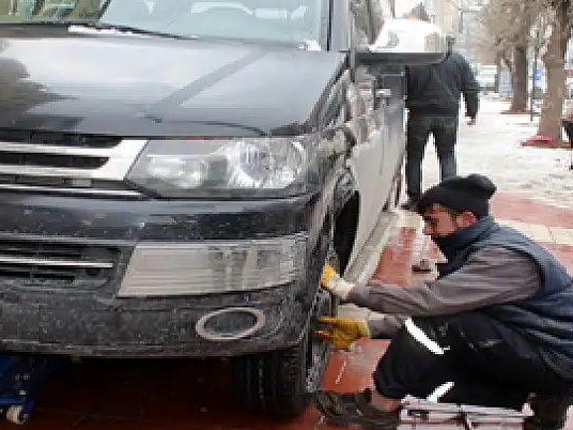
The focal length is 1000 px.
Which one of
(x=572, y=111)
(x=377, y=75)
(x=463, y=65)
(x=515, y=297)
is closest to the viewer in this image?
(x=515, y=297)

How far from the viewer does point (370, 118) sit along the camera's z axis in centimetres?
445

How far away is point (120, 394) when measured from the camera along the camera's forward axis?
3.88 metres

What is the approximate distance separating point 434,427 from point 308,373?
1.73 feet

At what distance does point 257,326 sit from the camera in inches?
114

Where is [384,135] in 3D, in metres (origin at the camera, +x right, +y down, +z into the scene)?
(0.51, -0.41, 5.15)

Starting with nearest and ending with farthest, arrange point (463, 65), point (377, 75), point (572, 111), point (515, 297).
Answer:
point (515, 297) < point (377, 75) < point (463, 65) < point (572, 111)

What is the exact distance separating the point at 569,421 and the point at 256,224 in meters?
1.76

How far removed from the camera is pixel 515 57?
115 feet

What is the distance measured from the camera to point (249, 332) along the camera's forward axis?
290cm

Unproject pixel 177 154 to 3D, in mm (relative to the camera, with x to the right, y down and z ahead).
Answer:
(-299, -167, 2768)

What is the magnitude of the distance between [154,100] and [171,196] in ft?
1.00

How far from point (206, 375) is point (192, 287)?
1.39 meters

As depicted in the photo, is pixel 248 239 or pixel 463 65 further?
pixel 463 65

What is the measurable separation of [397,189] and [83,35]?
209 inches

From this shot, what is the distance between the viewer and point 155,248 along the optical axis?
273cm

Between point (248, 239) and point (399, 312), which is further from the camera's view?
point (399, 312)

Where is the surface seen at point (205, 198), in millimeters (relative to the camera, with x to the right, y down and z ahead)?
(-224, -46, 2787)

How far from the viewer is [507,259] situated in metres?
3.48

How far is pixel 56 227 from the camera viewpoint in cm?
272

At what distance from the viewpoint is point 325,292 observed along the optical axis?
367cm

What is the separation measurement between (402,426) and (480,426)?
0.29m
